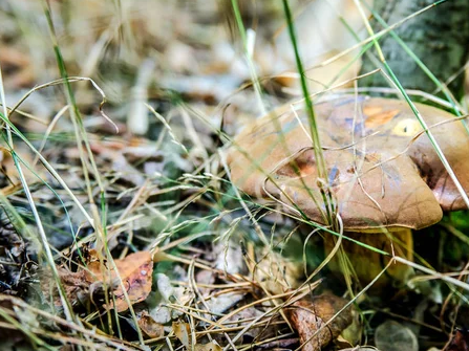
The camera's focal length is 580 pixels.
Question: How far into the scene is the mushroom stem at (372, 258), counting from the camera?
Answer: 257 millimetres

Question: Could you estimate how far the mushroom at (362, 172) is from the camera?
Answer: 217 millimetres

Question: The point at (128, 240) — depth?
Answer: 248 millimetres

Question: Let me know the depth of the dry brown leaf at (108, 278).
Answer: 224 millimetres

